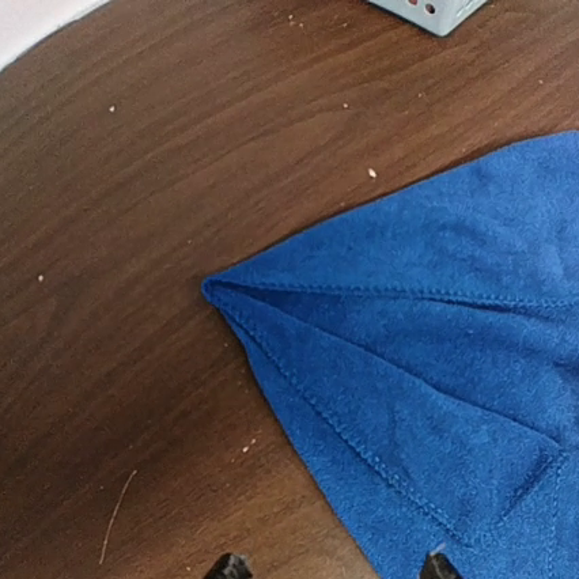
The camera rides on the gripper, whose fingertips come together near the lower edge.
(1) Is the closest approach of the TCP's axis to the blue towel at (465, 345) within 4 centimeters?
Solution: no
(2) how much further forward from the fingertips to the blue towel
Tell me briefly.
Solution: The blue towel: 13.7 centimeters.
